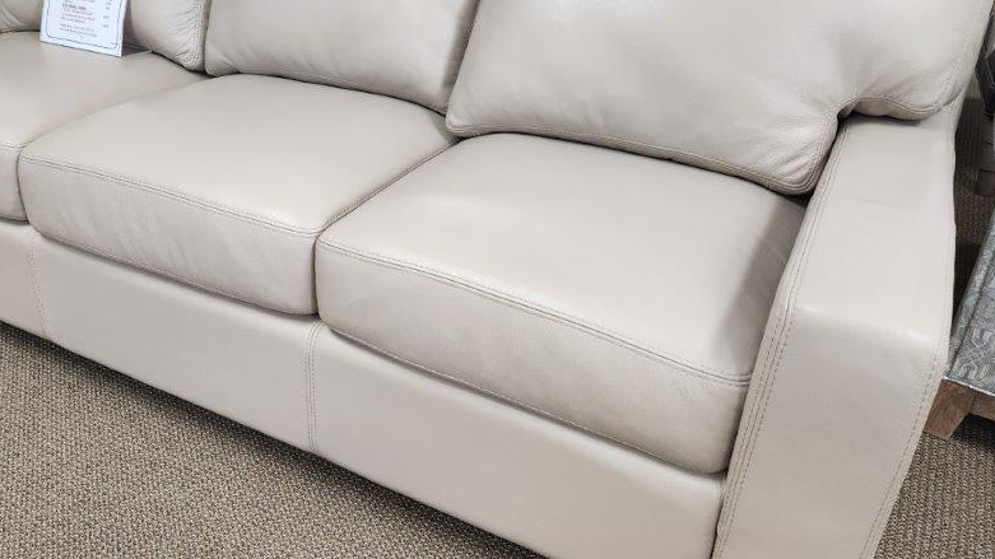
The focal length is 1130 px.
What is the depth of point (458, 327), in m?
1.563
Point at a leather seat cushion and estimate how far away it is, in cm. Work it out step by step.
Pixel: (572, 287)
Opposite edges: (317, 243), (763, 322)
Span in the image = sqrt((763 - 317)^2 + (322 - 243)^2) = 453 px
Actual span ≈ 63.0 cm
Distance from the camera = focal length * actual span / span in the image = 1130 * 63.0 / 453 = 157.2 cm
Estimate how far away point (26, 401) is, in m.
1.997
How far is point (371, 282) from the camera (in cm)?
161.9
